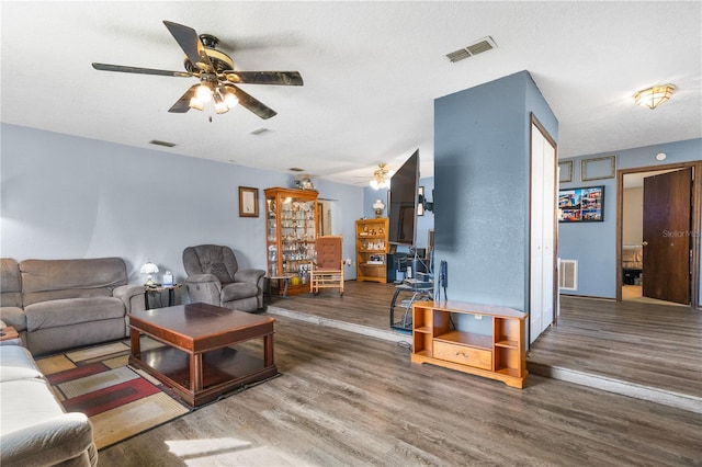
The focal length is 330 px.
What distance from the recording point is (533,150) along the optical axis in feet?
9.82

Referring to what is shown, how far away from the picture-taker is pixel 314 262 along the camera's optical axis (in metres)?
6.71

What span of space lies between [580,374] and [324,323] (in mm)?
2820

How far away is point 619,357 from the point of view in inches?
110

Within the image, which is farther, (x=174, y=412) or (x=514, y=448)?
(x=174, y=412)

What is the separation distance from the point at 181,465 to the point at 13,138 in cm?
436

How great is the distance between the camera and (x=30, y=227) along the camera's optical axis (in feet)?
12.8

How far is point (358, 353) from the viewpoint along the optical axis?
10.8 feet

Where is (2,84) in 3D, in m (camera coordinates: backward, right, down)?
(-2.85, -3.05, -1.30)

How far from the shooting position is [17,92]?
3008 mm

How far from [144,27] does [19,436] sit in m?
2.30

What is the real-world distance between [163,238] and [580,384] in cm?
541

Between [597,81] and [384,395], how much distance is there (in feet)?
10.8

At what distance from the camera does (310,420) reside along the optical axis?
7.01ft

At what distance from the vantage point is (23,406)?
156 centimetres

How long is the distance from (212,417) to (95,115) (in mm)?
3447

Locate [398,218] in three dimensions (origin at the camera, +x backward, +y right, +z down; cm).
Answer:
(-341, 50, -16)

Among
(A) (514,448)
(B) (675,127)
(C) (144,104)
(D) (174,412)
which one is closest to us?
(A) (514,448)

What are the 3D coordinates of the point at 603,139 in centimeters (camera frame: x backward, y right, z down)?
(-461, 359, -133)

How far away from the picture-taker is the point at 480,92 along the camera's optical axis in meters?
3.00

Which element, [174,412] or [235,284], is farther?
[235,284]

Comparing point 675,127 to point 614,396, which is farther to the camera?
point 675,127

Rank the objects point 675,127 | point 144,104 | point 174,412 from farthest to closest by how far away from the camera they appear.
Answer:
point 675,127 → point 144,104 → point 174,412
